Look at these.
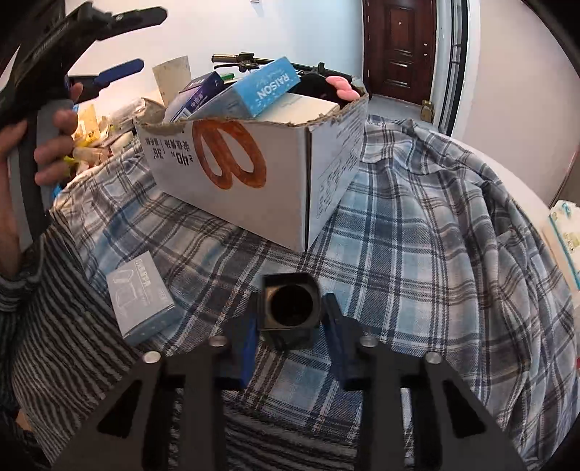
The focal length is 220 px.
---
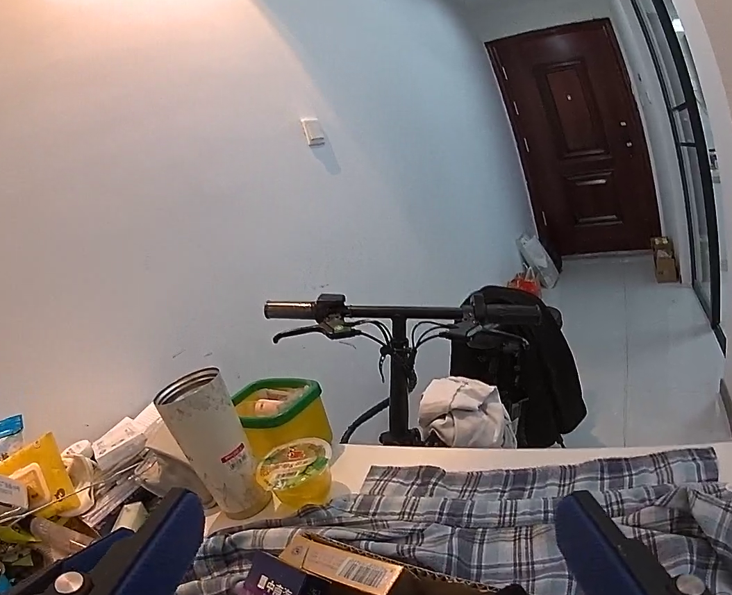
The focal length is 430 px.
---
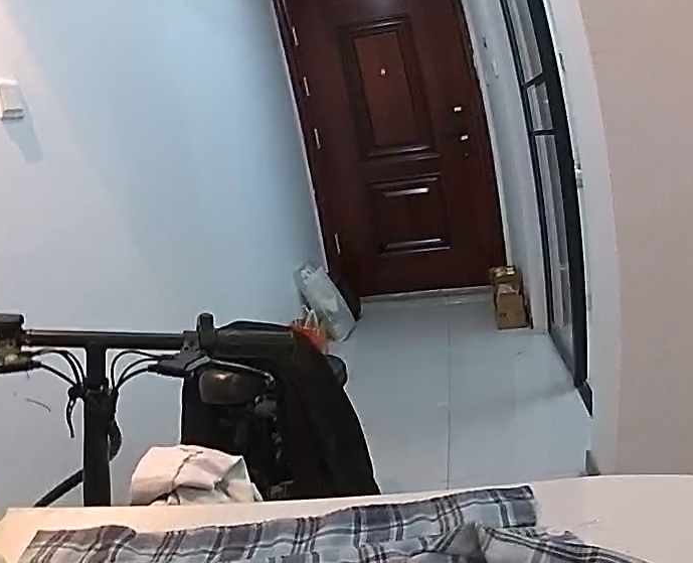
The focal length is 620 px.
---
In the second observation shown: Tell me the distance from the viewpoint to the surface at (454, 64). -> 254.2 cm or so.
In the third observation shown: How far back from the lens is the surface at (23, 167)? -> The depth is 124.5 cm.
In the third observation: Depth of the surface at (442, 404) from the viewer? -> That's 245.0 cm.
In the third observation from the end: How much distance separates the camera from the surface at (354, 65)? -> The camera is 237.1 cm from the surface at (354, 65).
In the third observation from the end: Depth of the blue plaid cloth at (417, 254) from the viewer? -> 16.0 cm from the camera.
